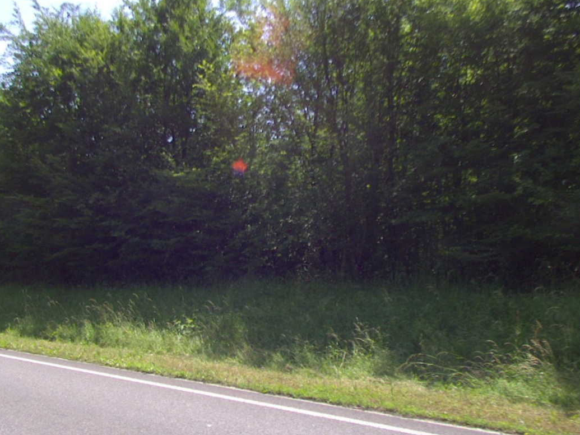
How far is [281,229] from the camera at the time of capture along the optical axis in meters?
15.6

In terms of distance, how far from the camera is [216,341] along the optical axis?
10.5 m

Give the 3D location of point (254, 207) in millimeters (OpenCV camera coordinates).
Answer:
(-1012, -276, 15735)

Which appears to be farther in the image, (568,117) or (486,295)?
(568,117)

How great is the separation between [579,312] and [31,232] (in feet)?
55.7

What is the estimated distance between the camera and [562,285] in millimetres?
11584

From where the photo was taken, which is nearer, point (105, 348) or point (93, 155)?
point (105, 348)

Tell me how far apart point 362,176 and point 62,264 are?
44.4 feet

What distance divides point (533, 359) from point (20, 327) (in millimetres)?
13888

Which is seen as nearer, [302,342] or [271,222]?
[302,342]

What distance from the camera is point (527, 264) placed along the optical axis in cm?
1316

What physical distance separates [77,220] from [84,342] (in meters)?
6.59

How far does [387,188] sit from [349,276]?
2418 mm

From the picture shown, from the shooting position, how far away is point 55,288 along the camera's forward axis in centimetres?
2074

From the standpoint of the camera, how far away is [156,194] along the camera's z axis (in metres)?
18.3

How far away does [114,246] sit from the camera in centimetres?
1793

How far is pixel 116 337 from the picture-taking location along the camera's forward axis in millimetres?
11779

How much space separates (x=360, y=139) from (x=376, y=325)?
4258mm

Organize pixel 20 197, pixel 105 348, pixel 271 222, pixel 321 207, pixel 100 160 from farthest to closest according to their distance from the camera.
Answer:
pixel 20 197, pixel 100 160, pixel 271 222, pixel 321 207, pixel 105 348

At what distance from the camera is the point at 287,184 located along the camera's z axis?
15.4 meters

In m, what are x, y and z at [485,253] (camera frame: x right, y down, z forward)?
(4.15, 0.79, 12.75)

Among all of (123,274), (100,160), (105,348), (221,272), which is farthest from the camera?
(123,274)

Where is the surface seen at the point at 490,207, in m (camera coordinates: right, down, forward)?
(4.25, -0.18, 12.84)
